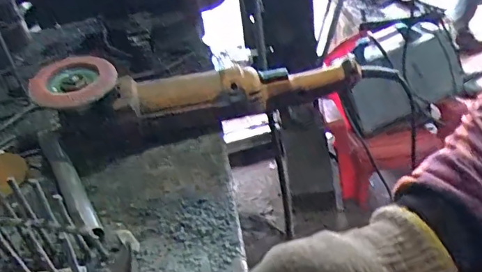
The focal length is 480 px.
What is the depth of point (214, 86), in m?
0.54
